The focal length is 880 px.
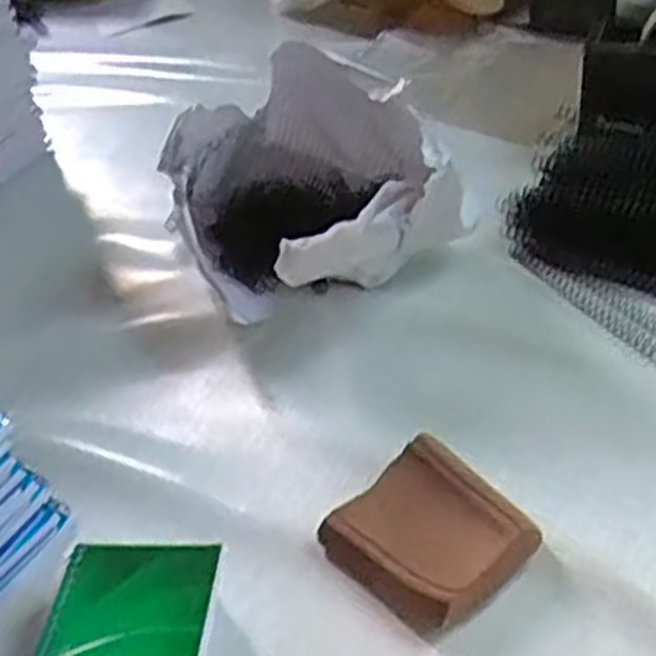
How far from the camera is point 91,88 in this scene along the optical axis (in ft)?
3.327

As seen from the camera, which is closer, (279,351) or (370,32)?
(279,351)

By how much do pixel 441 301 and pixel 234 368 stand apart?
0.156 m

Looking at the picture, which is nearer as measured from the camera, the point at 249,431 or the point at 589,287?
the point at 249,431

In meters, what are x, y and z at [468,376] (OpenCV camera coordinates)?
(0.090, 0.031, 0.569)

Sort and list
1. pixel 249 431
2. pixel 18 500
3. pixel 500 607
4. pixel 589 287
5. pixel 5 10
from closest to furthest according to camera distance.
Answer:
pixel 500 607, pixel 18 500, pixel 249 431, pixel 589 287, pixel 5 10

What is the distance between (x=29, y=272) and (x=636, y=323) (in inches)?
23.33

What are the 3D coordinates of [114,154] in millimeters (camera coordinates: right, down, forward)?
(-243, -198, 986)

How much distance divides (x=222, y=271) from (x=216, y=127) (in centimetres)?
11.7

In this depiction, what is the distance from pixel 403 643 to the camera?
17.42 inches

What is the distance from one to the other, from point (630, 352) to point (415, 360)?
0.140 metres

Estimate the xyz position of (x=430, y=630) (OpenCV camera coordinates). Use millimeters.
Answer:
(51, 150, 445)

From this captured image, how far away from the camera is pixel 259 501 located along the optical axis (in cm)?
52.9

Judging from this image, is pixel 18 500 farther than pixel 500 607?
Yes

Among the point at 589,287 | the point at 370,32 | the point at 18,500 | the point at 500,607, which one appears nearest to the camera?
the point at 500,607

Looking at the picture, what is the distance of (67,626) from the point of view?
42.4 centimetres

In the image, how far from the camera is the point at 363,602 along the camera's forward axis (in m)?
0.459

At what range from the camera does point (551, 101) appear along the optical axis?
932 mm

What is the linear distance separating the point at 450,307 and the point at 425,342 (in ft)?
0.137

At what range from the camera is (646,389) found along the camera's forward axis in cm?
55.0

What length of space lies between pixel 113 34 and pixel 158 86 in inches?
7.81

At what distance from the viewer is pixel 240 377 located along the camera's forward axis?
1.970 feet

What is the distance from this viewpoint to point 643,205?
0.633 m
